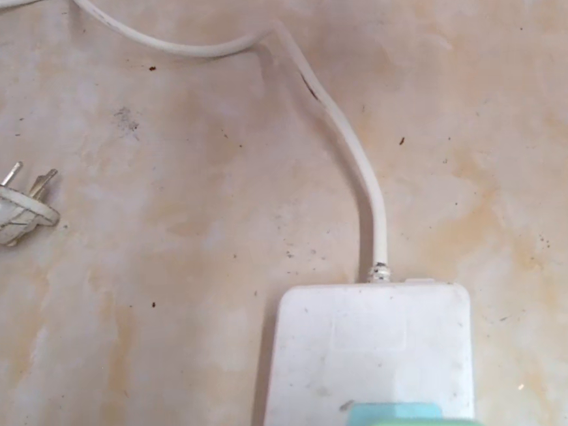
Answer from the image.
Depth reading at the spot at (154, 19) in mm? 339 millimetres.
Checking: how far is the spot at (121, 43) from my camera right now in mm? 339 millimetres.
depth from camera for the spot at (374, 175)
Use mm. 227 millimetres.
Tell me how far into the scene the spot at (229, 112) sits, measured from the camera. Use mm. 282 millimetres.
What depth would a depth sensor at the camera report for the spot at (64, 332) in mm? 256 millimetres.
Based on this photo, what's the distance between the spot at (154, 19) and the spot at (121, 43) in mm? 26 millimetres.
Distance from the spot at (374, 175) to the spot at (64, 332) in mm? 168 millimetres.
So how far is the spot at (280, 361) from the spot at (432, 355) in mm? 58 millimetres.
